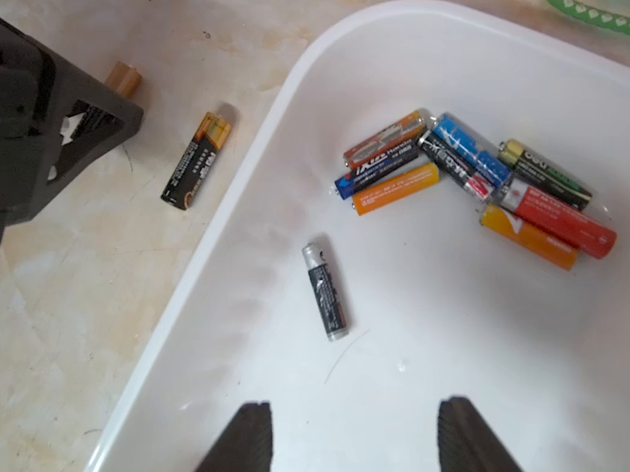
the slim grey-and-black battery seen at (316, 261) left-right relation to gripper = left
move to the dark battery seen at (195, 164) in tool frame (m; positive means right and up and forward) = [-0.082, 0.011, 0.134]
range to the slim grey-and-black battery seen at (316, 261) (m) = 0.199
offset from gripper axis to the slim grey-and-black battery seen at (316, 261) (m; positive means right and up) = [-0.018, -0.025]
